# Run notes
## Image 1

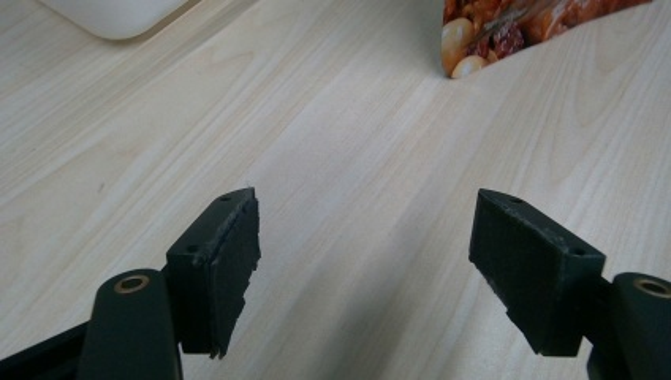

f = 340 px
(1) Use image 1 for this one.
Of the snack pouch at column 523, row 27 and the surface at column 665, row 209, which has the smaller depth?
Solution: surface at column 665, row 209
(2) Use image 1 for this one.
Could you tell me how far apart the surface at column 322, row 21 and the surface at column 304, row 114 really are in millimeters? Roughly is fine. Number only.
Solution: 70
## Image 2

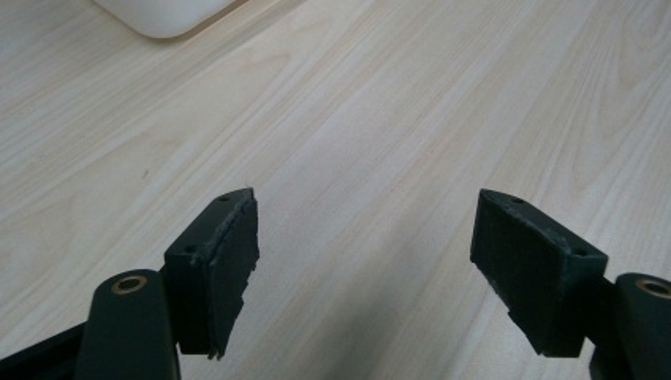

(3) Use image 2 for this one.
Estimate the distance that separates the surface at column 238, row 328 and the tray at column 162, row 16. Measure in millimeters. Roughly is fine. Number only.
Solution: 172
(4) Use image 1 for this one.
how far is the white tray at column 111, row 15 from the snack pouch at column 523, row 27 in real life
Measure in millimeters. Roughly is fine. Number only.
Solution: 220
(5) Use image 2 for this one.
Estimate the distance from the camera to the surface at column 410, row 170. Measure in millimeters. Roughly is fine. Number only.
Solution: 165
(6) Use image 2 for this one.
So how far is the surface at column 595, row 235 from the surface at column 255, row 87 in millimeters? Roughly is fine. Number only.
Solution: 180
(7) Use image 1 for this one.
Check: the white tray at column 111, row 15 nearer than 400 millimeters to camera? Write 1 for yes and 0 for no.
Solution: 1
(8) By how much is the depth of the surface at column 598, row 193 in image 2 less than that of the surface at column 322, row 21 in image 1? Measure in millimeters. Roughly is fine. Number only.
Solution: 44
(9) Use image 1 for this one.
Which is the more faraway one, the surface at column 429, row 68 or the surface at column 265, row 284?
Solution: surface at column 429, row 68
